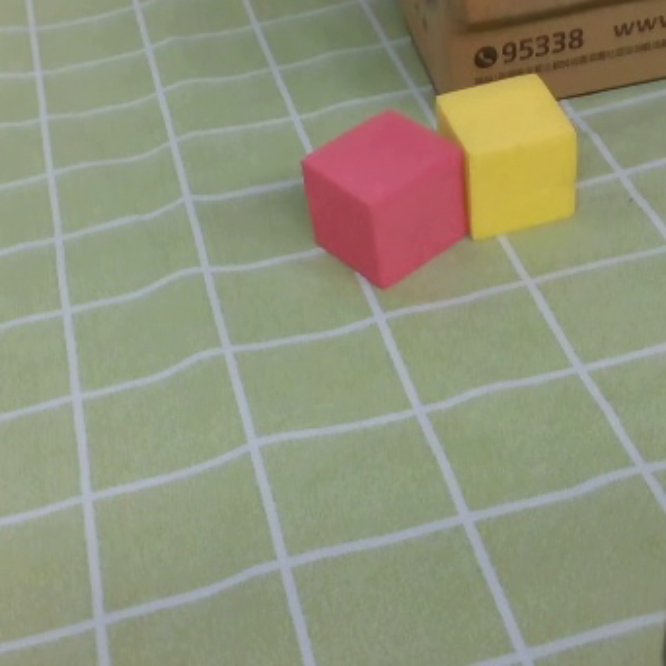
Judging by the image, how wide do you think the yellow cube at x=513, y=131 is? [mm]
It's about 34 millimeters across.
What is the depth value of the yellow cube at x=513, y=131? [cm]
The depth is 36.7 centimeters.
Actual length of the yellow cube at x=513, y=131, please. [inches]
I'd guess 1.9 inches.
